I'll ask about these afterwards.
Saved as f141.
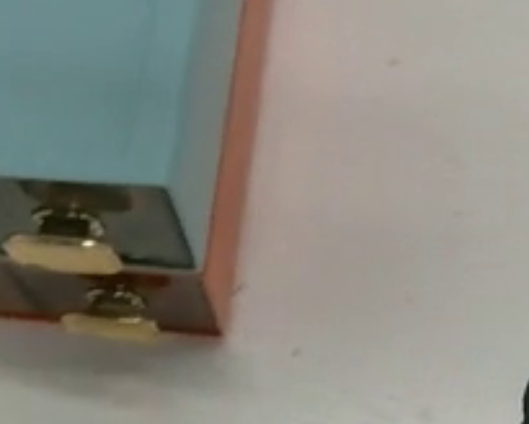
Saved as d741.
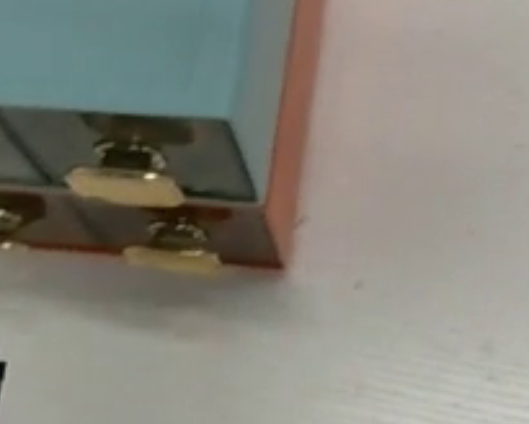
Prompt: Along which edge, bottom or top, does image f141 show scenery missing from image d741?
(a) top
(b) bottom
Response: a

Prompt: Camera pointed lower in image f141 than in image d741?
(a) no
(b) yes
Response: a

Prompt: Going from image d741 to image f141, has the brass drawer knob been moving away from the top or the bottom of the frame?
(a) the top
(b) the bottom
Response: a

